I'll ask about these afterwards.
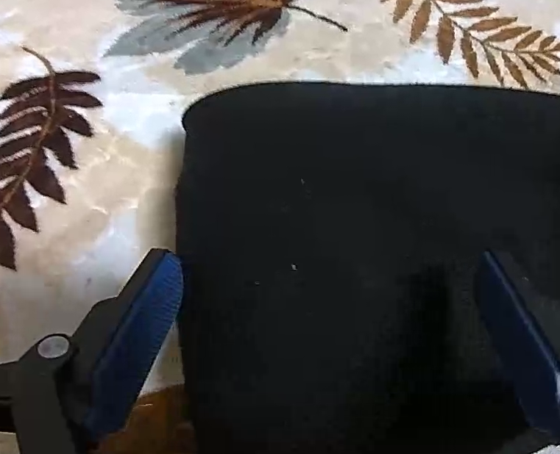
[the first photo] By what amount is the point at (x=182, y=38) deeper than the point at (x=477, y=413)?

13.8 cm

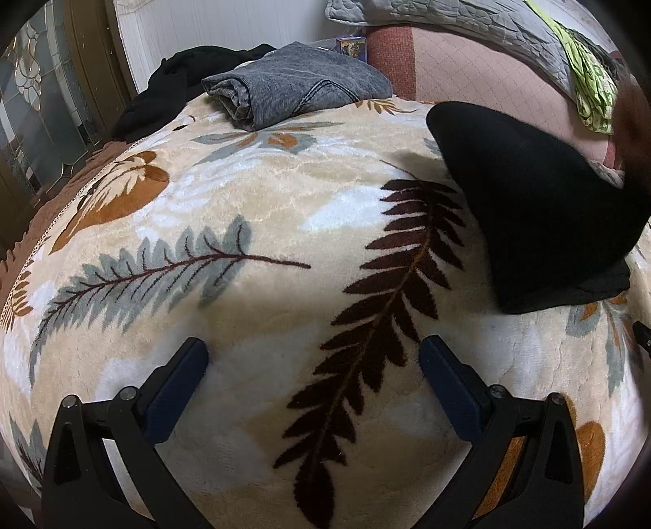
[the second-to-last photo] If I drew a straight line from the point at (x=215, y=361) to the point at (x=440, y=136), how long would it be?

10.2 cm

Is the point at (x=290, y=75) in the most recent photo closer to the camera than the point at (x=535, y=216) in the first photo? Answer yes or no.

no

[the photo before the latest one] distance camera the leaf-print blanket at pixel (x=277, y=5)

27.2 cm

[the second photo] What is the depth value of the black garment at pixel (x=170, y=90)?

34.8 cm

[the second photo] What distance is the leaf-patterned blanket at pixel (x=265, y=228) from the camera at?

14.9 cm

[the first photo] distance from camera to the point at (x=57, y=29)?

24.3 cm

